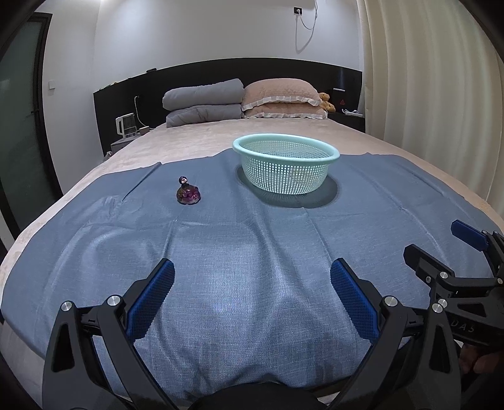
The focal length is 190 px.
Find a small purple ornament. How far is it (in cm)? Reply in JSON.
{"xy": [187, 193], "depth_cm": 33.1}
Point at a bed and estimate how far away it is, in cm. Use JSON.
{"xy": [195, 142], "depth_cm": 73.2}
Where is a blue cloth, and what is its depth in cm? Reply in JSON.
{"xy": [252, 252], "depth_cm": 22.5}
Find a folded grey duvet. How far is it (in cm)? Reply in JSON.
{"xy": [203, 100], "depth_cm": 125.3}
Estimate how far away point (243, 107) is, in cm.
135.9
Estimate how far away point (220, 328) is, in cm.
15.2
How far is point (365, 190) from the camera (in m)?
0.353
